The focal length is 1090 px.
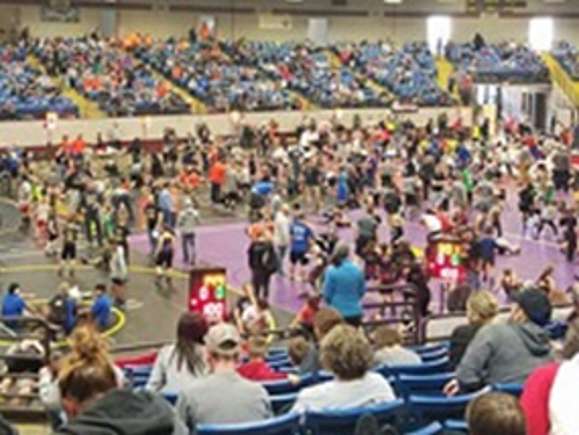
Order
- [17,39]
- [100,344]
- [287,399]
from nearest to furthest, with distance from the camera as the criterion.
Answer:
[100,344], [287,399], [17,39]

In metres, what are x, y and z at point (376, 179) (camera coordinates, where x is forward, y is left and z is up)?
(32.69, -2.59, 1.12)

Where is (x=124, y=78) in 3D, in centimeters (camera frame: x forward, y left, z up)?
(4449, 677, 573)

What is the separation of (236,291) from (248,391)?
46.9ft

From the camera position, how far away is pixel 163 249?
2058 centimetres

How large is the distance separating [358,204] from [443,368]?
68.7ft

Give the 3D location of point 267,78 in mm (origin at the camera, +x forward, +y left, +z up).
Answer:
(50655, 1053, 6456)

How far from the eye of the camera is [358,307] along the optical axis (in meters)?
14.5

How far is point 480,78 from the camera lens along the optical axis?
56.2 meters

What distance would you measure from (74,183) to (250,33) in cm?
3269

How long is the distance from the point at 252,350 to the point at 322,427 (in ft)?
17.0

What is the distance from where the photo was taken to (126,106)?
137ft

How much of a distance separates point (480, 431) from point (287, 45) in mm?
52230

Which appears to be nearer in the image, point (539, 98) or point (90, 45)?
point (90, 45)

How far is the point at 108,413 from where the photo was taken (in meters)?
3.72

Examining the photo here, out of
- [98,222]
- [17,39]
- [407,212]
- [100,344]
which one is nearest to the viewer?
[100,344]

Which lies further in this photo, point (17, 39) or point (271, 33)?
point (271, 33)

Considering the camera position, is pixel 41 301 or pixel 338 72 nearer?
pixel 41 301

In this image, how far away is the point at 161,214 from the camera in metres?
23.2

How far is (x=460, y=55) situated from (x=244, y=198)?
3272 centimetres

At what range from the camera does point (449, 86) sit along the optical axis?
55264mm

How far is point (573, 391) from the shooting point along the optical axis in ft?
16.3

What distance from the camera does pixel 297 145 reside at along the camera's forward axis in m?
38.7
